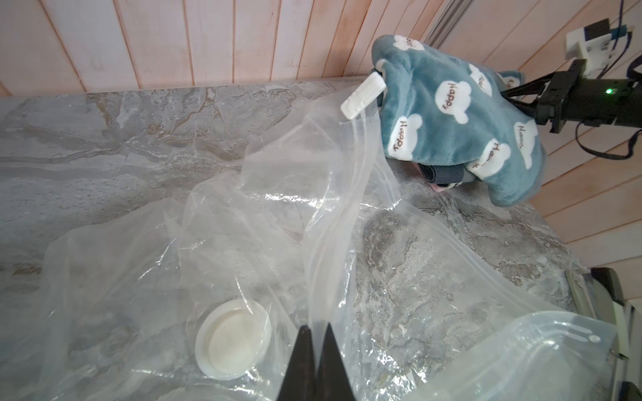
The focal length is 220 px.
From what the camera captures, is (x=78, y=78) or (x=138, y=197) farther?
(x=78, y=78)

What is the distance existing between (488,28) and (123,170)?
0.780 m

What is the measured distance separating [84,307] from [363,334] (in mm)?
272

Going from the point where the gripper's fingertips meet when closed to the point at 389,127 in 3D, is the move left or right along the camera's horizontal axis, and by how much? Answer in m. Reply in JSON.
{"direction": "right", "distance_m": 0.107}

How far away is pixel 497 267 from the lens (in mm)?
396

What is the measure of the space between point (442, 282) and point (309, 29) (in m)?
0.461

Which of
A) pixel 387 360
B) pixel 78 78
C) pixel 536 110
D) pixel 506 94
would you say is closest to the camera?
pixel 387 360

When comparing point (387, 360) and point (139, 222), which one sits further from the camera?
point (387, 360)

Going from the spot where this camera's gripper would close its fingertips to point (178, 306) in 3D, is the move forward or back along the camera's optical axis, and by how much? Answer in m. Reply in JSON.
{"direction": "forward", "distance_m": 0.121}

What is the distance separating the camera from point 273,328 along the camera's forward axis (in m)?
0.231

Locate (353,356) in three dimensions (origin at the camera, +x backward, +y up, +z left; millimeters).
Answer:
(-248, -157, -42)

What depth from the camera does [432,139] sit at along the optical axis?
0.341 meters

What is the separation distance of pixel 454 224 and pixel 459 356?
20.3cm

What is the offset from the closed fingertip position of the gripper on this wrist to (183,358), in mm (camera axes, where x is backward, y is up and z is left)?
(-105, -78, 118)

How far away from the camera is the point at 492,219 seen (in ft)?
1.494

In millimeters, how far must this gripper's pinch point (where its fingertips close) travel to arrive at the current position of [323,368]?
26

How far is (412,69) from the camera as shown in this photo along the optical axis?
1.068 feet

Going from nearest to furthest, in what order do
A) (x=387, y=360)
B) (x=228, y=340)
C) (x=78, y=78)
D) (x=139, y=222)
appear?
1. (x=228, y=340)
2. (x=139, y=222)
3. (x=387, y=360)
4. (x=78, y=78)

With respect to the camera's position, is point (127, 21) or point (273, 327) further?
point (127, 21)

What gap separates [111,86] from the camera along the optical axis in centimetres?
31.5

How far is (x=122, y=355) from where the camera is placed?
0.619ft

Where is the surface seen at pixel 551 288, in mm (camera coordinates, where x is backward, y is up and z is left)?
(-419, -145, -443)

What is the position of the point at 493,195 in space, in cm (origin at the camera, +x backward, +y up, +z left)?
(-40.2, 1.7, -31.8)

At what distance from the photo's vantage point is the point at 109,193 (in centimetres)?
24.2

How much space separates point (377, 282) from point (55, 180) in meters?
0.377

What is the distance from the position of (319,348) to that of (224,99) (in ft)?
1.221

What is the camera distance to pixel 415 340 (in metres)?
0.282
